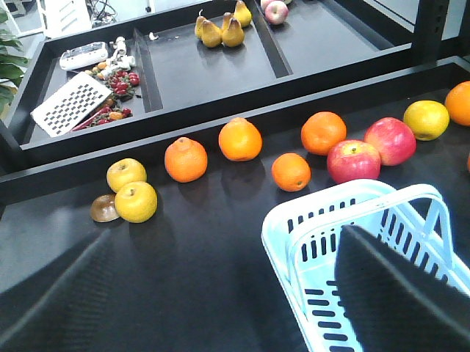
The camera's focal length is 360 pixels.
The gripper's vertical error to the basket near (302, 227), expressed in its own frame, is 126 millimeters down.
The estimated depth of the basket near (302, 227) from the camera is 368 millimeters.
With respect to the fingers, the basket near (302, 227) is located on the right.
